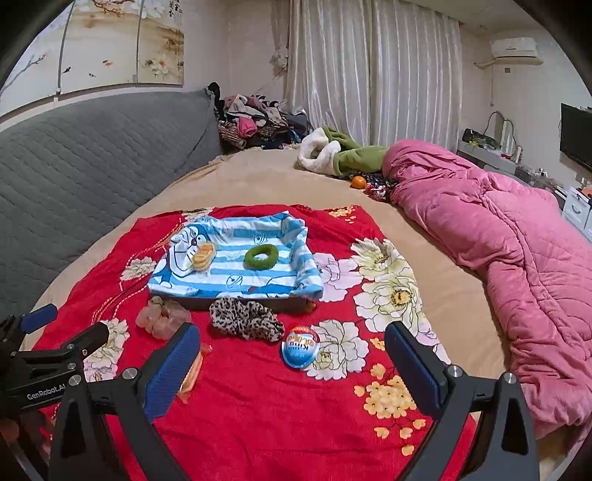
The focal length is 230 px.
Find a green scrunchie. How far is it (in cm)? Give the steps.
Position in the image: (258, 264)
Edge pixels: (244, 258), (278, 255)
Span in pixels = √((278 − 244)² + (258 − 255)²) = 34 px
Actual span ≈ 7.2 cm
Distance from the camera = focal length × actual span ÷ span in pixels = 230 × 7.2 ÷ 34 = 48.7 cm
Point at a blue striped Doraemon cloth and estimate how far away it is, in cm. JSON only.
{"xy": [175, 278], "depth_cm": 44.8}
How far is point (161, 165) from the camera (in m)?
1.007
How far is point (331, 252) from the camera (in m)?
0.526
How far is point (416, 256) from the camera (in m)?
0.526
